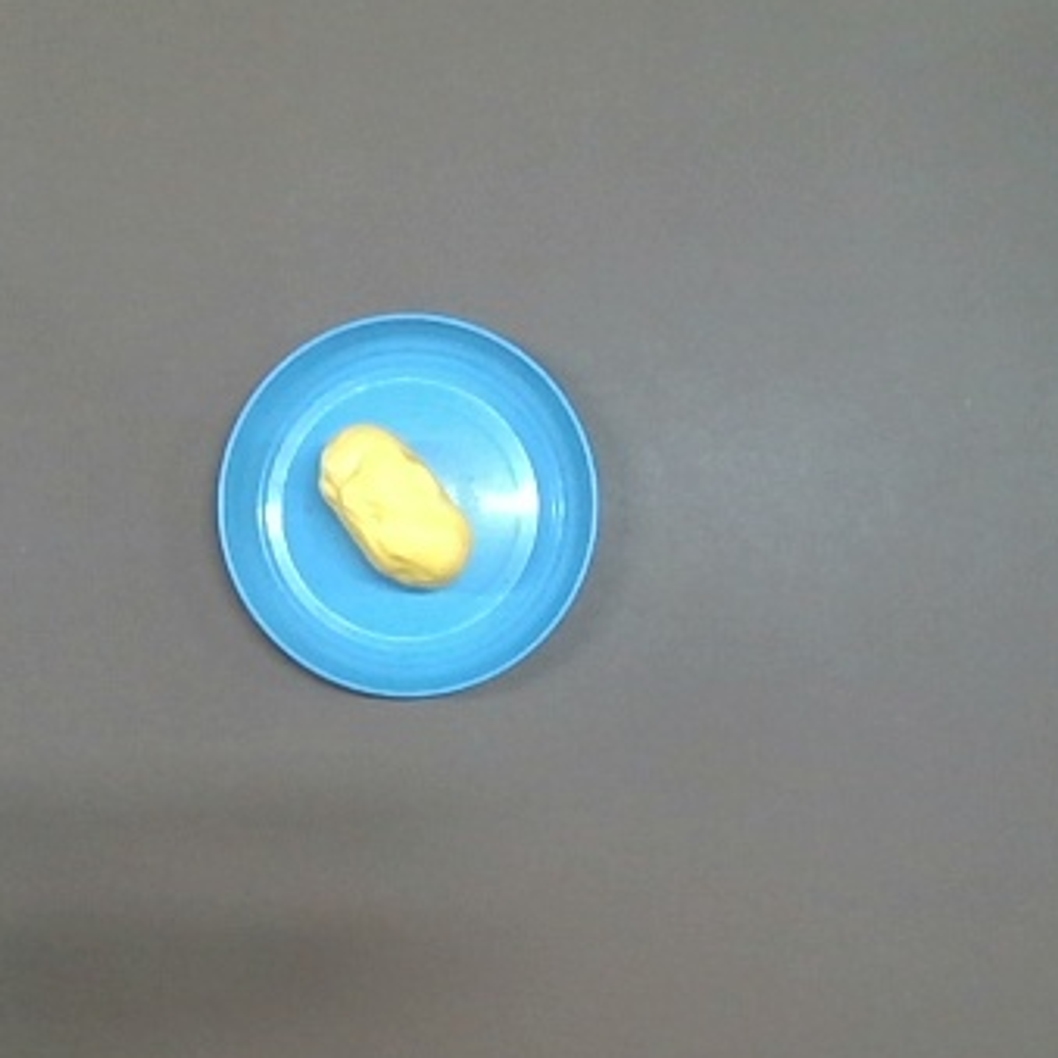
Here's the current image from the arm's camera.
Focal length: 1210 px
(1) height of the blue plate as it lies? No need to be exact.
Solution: It stands 2 centimetres high.
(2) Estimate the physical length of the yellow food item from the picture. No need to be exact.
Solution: Around 9 centimetres, longest side.
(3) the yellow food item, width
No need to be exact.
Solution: Something like 5 centimetres.
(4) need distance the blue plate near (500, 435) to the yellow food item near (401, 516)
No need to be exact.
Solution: 8 centimetres or so.
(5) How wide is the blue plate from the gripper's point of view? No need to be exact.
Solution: 20 centimetres wide.
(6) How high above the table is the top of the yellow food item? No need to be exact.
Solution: Its top is 6 centimetres up.
